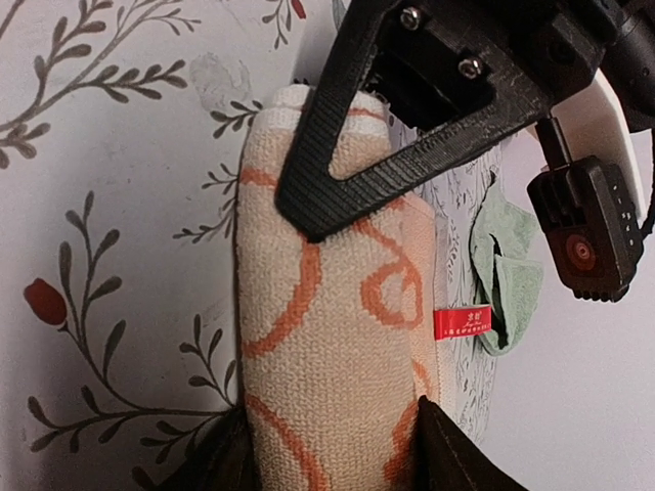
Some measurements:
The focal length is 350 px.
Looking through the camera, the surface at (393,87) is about 10.6 cm away.
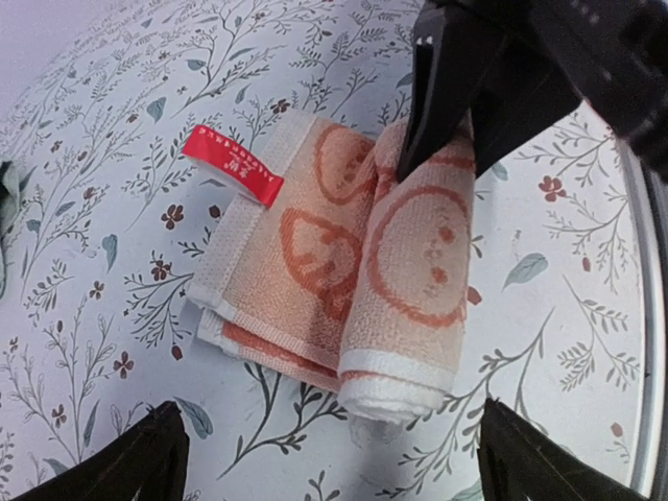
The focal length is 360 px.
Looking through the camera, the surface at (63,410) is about 15.4 cm away.
